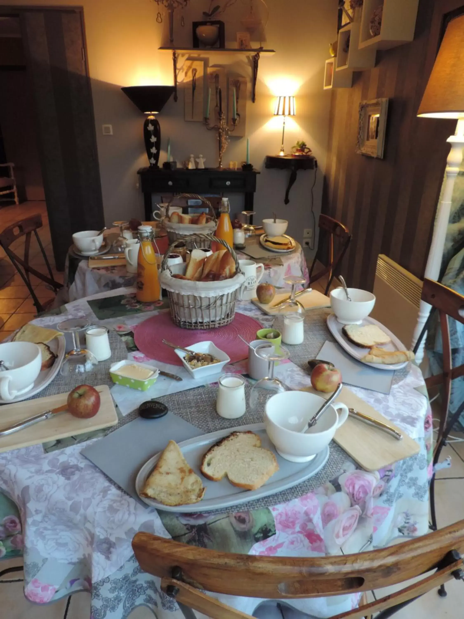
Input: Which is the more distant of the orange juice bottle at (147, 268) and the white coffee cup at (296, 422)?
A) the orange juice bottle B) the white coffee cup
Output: A
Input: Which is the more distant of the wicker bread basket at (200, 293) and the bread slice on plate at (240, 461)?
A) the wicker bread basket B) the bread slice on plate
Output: A
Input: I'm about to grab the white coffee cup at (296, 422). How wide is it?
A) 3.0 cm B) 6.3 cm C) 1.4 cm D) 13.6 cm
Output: D
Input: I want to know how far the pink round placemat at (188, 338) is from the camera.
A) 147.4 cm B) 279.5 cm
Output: A
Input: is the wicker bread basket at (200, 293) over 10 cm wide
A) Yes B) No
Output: A
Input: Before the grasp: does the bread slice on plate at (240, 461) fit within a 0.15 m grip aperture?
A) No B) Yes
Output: B
